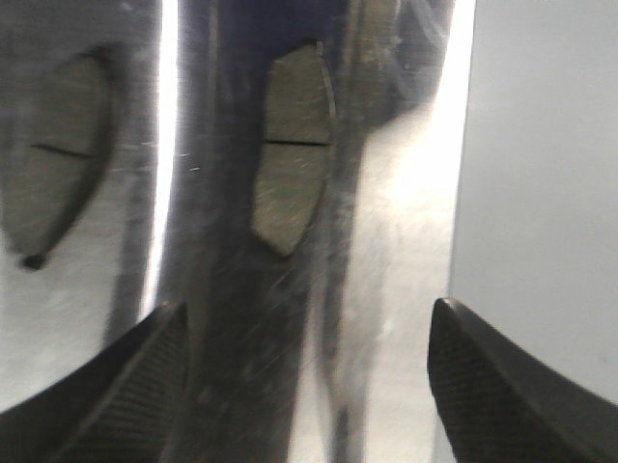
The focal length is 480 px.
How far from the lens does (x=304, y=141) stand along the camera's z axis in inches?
8.95

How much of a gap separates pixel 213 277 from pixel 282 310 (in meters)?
0.038

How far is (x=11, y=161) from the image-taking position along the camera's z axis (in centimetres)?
23.8

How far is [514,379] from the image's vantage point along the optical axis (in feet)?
0.247

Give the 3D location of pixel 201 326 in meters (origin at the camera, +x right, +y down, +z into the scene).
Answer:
(-0.053, 0.054, 0.235)

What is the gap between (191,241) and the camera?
23.7 cm

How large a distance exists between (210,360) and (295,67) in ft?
0.495

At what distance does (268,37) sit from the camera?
0.242m

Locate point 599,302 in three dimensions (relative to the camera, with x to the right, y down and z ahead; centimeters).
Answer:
(54.5, 16.1, 90.2)

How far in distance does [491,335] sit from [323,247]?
142 millimetres

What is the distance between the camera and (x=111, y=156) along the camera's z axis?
0.236 meters

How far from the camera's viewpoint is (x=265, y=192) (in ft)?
0.767

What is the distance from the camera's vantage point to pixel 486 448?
0.085 m

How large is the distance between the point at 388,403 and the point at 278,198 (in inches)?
4.45

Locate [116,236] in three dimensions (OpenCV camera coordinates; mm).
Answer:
(-96, 10, 238)

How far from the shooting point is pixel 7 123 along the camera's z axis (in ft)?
0.791

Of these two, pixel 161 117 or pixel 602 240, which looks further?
pixel 602 240

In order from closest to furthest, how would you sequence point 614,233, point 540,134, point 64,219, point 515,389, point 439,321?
point 515,389, point 439,321, point 64,219, point 540,134, point 614,233

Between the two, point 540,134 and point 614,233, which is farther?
point 614,233

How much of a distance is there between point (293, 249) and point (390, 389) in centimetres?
8.3

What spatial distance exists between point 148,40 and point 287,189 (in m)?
0.106

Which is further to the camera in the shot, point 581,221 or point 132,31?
point 581,221

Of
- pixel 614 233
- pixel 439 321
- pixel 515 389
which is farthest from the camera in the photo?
pixel 614 233
